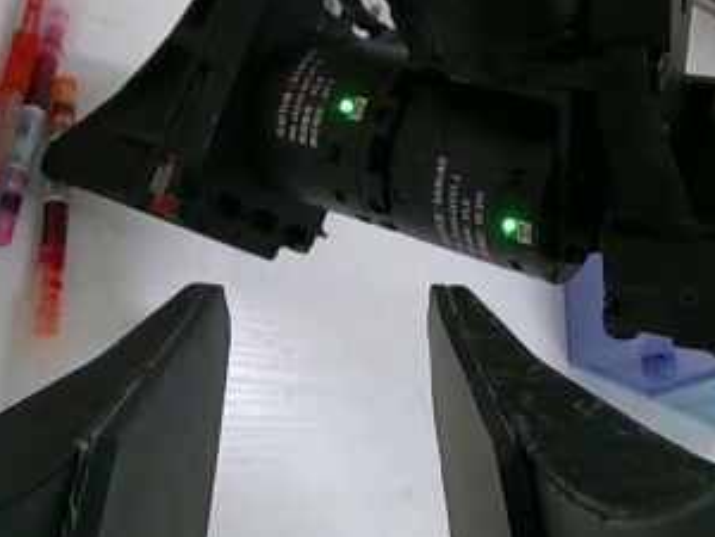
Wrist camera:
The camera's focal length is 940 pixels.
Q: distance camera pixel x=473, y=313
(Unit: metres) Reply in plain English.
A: Depth: 0.127 m.
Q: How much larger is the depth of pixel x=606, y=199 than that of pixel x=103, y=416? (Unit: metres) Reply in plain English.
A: Around 0.142 m, I think.
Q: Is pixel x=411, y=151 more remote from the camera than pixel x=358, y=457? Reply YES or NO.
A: NO
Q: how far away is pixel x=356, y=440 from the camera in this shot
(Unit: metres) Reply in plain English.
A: Close to 0.412 m.
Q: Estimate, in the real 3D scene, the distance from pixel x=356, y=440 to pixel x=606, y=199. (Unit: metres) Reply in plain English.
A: Around 0.211 m.
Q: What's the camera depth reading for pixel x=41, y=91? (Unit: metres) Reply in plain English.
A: About 0.364 m from the camera.
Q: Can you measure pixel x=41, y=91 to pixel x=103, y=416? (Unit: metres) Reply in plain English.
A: Best guess: 0.302 m.
